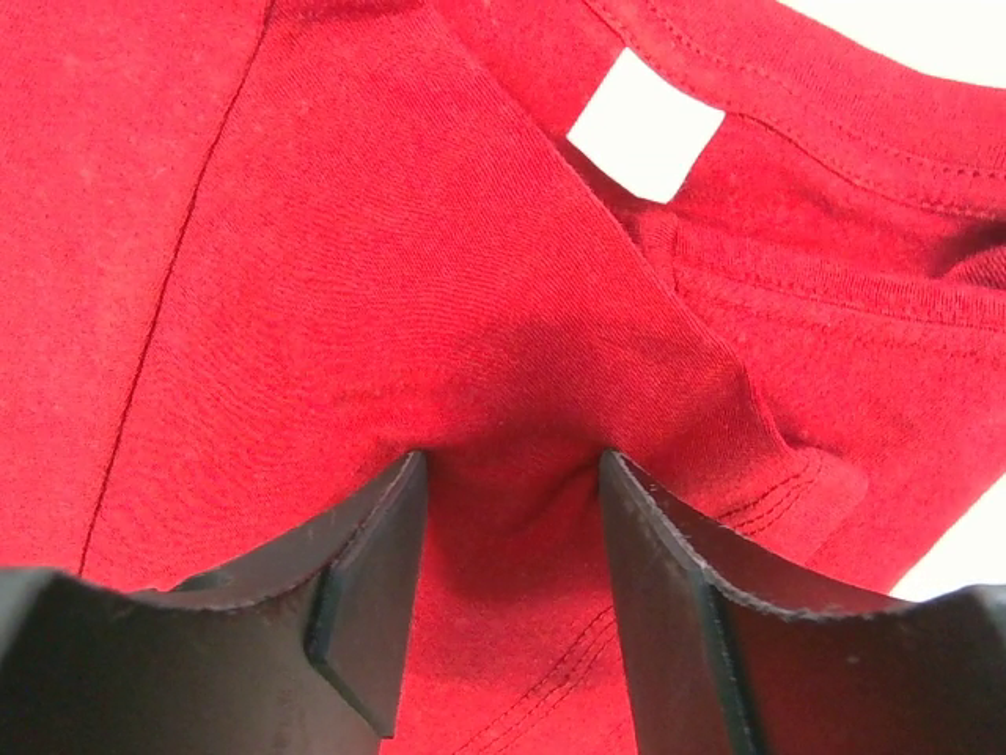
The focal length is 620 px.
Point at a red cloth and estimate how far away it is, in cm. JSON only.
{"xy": [312, 244], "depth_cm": 15.6}
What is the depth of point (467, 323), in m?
0.157
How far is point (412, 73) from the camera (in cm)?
14.7
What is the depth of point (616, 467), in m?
0.127
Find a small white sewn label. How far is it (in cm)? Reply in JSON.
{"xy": [640, 129], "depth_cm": 14.4}
